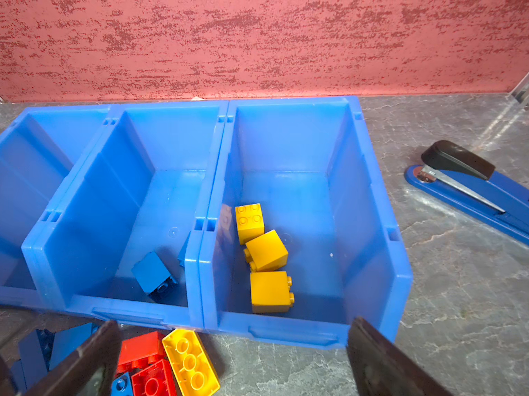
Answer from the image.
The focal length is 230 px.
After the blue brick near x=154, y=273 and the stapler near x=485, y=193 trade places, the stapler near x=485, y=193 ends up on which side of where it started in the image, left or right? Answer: left
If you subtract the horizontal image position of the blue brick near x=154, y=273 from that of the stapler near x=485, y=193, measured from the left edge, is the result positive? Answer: yes
